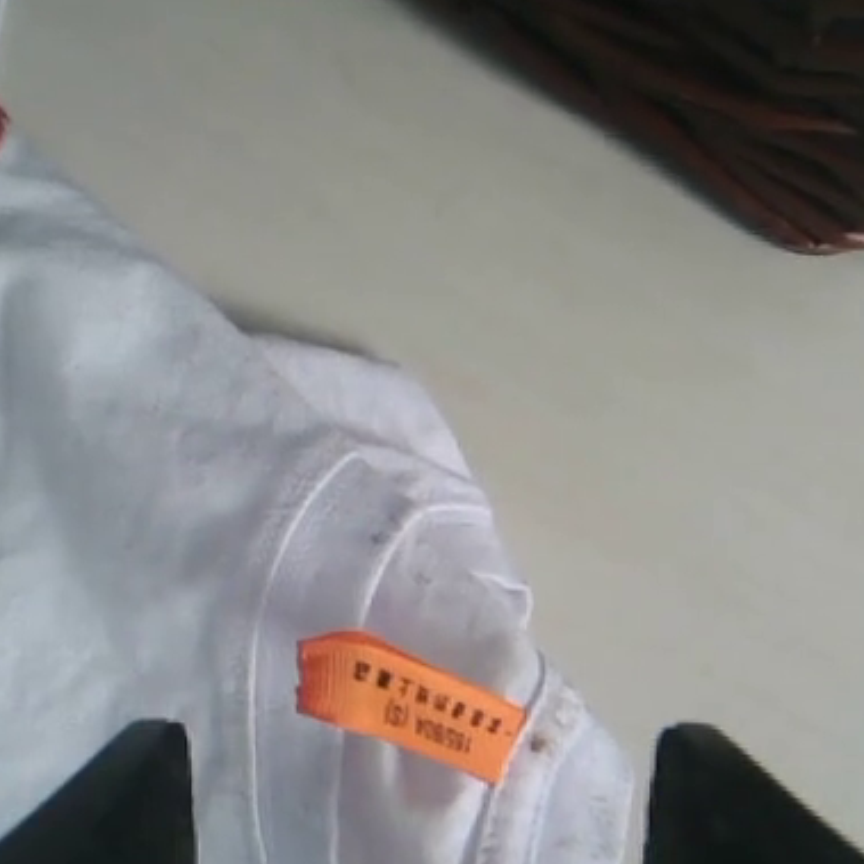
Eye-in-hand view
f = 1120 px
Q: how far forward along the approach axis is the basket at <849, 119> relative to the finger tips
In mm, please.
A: 123 millimeters.
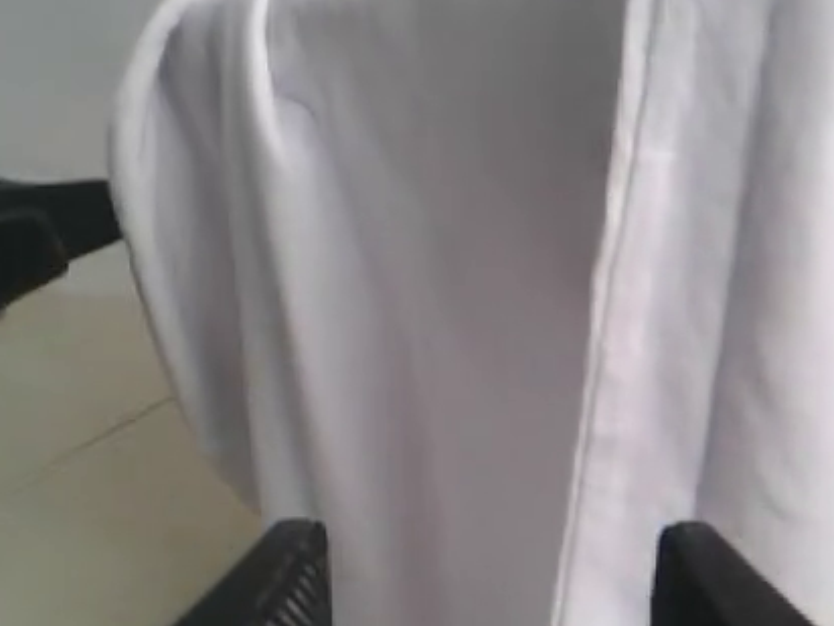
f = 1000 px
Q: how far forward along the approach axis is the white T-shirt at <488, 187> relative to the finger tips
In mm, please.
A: 148 millimeters.
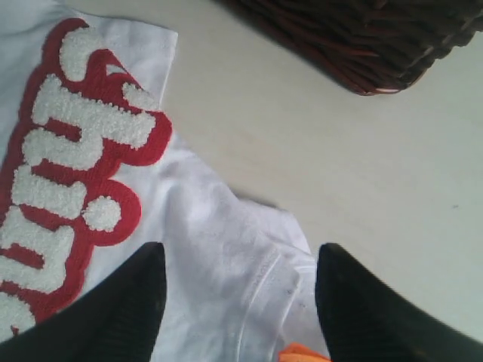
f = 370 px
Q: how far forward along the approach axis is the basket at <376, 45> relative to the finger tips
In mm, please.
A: 121 millimeters.
